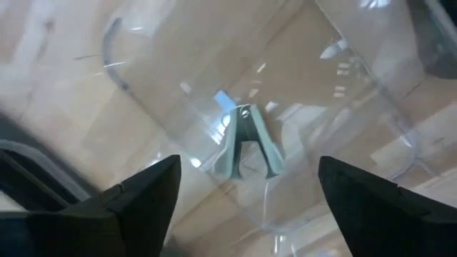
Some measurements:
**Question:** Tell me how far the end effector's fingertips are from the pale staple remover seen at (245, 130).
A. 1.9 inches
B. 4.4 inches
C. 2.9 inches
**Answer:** C

